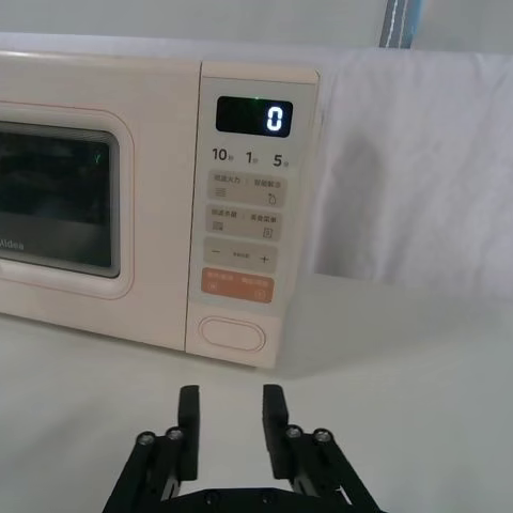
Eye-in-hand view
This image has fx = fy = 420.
Input: Range to the button? Answer in centimeters.
Output: It's 35.9 cm away.
Input: How far does the button extend at its longest? Answer in centimeters.
Output: 5.7 cm, roughly.
